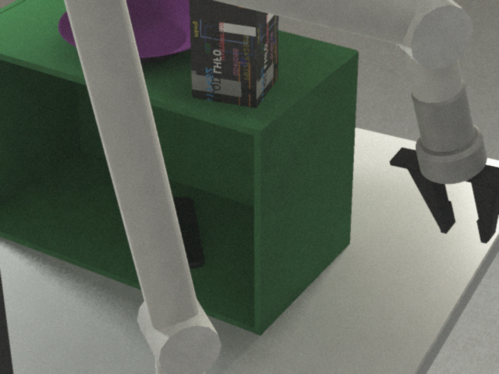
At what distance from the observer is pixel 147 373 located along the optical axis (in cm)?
134.5

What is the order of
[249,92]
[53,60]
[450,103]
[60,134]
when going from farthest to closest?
[60,134] > [53,60] > [249,92] > [450,103]

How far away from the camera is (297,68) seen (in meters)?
1.380

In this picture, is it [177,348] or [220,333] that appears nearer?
[177,348]

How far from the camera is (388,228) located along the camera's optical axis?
157.2cm

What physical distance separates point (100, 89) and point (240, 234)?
1.767ft

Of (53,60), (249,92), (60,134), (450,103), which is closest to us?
(450,103)

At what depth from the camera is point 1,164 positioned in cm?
158.0

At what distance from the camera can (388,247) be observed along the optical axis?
1538 millimetres

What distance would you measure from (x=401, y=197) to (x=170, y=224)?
56.9 centimetres

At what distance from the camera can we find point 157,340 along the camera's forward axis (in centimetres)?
118.3

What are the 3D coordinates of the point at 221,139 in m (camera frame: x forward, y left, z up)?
(1.578, 0.034, 0.057)

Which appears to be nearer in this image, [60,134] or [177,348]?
[177,348]

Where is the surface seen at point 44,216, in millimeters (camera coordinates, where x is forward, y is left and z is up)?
(1584, 249, -35)

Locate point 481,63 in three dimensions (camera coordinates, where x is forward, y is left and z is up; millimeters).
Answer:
(3717, -660, 352)

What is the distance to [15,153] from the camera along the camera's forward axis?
5.250 ft

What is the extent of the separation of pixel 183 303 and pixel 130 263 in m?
0.337

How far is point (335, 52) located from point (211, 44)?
7.20 inches

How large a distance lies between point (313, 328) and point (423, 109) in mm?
330

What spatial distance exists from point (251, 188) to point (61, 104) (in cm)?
27.1

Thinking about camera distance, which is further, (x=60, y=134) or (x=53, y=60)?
(x=60, y=134)

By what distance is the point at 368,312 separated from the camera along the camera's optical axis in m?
1.431

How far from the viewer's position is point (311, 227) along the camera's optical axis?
1.433 meters
